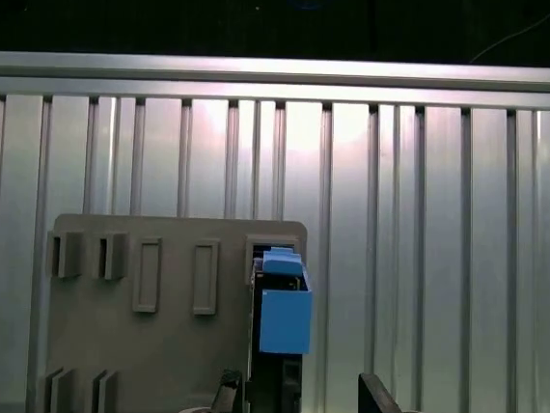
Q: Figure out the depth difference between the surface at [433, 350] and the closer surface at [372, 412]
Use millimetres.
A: 196
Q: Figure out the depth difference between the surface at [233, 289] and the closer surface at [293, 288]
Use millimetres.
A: 143
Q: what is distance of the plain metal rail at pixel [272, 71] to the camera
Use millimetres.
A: 323
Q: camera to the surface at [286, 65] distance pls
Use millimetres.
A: 324
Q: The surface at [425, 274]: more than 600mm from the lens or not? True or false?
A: false
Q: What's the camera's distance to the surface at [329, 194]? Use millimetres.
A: 324
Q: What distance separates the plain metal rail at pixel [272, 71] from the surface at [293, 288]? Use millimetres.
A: 219
